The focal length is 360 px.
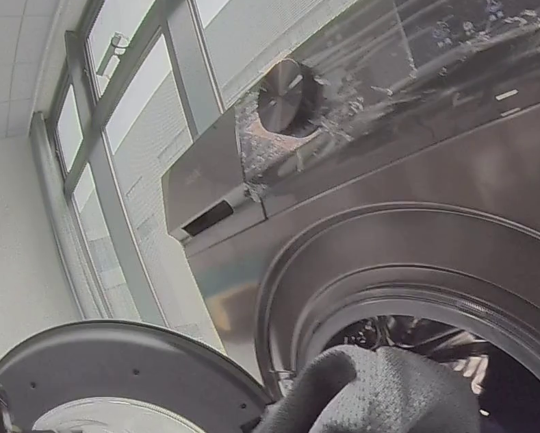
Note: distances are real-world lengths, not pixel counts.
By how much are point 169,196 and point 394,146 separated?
340mm

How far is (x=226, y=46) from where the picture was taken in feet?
5.123

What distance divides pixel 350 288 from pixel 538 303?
0.514 feet

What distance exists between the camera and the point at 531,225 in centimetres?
16.9

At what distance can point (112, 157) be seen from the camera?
2.719 meters

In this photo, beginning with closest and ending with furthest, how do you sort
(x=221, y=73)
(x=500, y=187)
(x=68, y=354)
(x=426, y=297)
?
(x=500, y=187)
(x=426, y=297)
(x=68, y=354)
(x=221, y=73)

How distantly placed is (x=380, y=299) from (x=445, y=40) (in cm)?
19.5

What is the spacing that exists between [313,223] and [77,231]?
13.312ft

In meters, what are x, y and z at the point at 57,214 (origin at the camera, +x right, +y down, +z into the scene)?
(-2.290, -0.050, 3.711)

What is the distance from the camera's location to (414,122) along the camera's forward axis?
0.684 ft

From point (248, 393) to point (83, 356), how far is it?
0.193m

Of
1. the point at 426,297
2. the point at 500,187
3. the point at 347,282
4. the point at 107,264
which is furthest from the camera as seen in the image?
the point at 107,264

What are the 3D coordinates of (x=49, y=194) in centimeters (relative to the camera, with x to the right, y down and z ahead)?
(-239.4, -26.5, 372.9)

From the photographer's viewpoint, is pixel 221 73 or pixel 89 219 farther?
pixel 89 219

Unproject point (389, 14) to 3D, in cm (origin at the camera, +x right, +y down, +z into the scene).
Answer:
(7.1, -13.6, 21.0)

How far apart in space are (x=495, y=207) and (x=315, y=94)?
15.5 cm

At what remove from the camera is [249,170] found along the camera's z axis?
33.4 centimetres

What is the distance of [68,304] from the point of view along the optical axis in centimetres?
361.2

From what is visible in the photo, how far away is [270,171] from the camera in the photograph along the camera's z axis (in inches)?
12.36

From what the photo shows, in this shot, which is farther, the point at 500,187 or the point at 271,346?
the point at 271,346

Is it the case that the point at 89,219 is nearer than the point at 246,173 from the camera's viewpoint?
No

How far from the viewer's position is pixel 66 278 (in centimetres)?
368.0

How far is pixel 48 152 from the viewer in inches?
150.45
